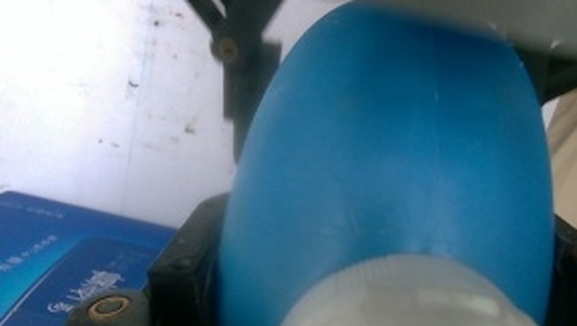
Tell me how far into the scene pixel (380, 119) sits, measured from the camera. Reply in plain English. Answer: The image puts pixel (380, 119) at a depth of 74 mm.
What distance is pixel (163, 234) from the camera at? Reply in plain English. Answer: Pixel (163, 234) lies at roughly 338 mm from the camera.
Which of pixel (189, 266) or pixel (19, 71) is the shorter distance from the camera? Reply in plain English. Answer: Comparing pixel (189, 266) with pixel (19, 71), the nearer to the camera is pixel (189, 266).
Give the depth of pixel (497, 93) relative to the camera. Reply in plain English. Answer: The scene depth at pixel (497, 93) is 78 mm.
